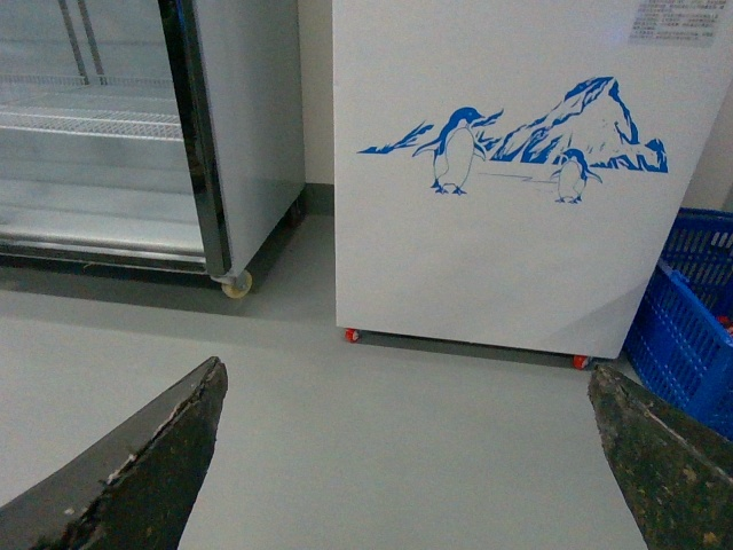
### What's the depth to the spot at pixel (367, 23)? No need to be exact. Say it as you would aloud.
six hundred sixteen millimetres

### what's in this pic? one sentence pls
A grey floor with a shelved display unit on the left, a white cabinet with a penguin drawing in the middle, a blue crate on the right, and two dark gripper fingers in front.

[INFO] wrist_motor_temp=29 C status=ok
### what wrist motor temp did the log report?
The log reported a wrist motor temp of 29 C.

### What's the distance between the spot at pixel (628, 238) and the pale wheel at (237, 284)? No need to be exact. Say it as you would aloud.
seven hundred forty-seven millimetres

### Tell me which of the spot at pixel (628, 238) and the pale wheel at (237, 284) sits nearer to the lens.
the spot at pixel (628, 238)

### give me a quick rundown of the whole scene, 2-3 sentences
A white appliance-like unit with a blue penguin and mountain drawing stands on a plain grey floor, with an open-looking shelved display unit to its left. A blue plastic crate sits at the right edge. Two dark, worn gripper fingers poke in from the bottom corners.

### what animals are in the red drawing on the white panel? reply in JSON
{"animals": "penguins", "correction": "the drawing is blue, not red"}

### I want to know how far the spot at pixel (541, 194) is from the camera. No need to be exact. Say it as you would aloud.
six hundred eighty-one millimetres

